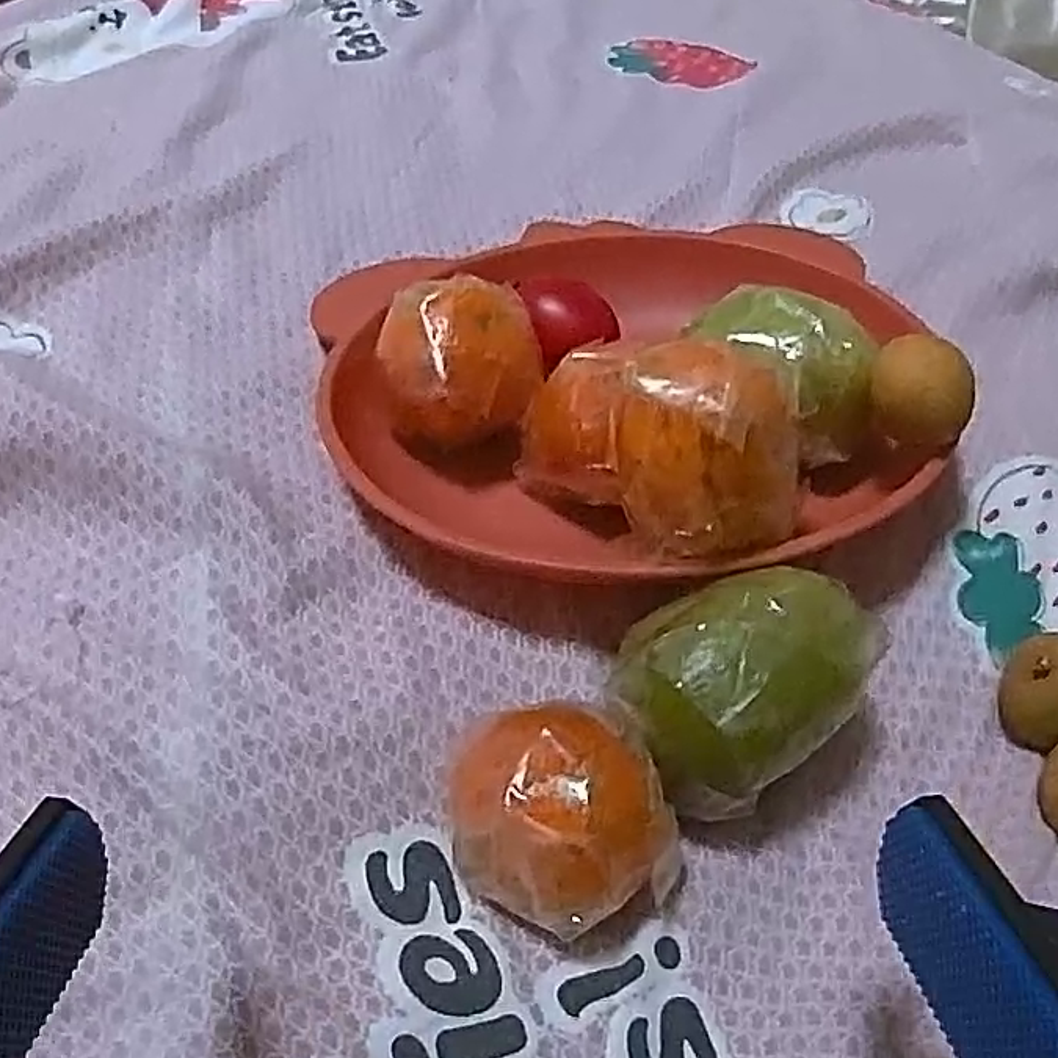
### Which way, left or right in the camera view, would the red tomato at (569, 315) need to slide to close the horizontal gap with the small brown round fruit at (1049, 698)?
Right.

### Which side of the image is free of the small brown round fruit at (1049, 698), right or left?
Left.

